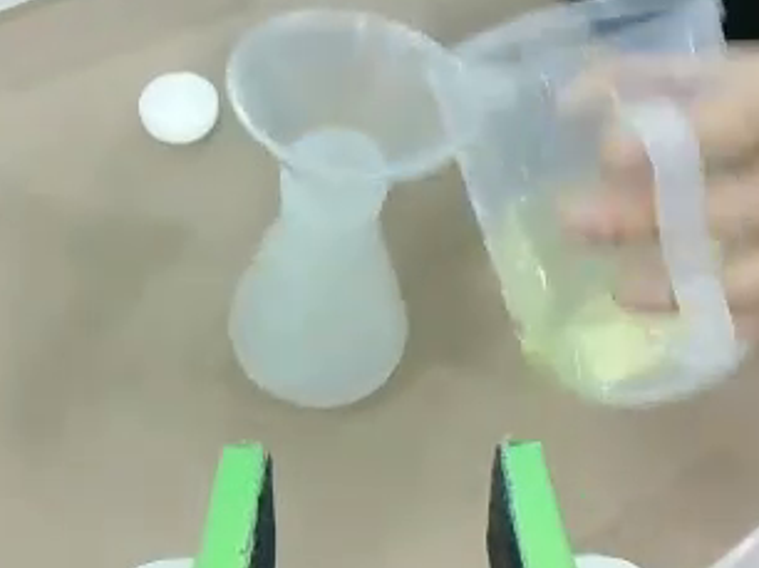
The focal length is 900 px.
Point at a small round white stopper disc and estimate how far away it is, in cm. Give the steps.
Pixel: (179, 105)
Edges: (140, 107), (217, 107)
Size in pixels = 217 − 140 = 77 px
Real size ≈ 5.3 cm
Distance = focal length × real size / size in pixels = 900 × 5.3 / 77 = 61.9 cm
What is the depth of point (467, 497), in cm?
48.8
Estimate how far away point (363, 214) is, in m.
0.385
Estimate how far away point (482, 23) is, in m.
0.675
